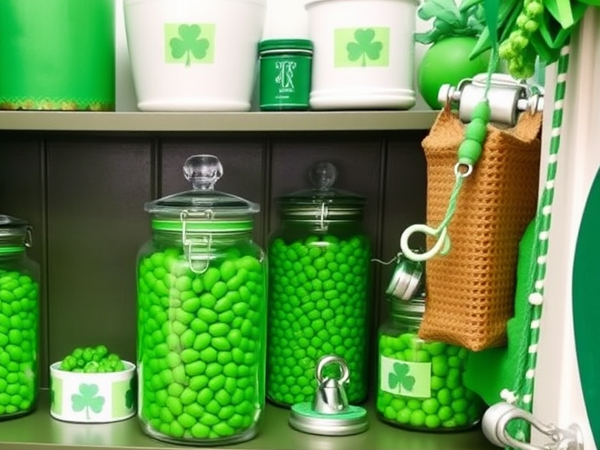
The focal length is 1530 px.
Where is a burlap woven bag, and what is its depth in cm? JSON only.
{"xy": [478, 230], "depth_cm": 138.0}
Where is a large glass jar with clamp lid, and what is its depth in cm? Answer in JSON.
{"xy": [200, 313], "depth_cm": 150.7}
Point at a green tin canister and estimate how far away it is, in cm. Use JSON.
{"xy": [39, 41], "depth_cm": 152.8}
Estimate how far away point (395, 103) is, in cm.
153.3
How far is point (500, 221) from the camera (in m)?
1.376
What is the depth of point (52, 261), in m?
1.760
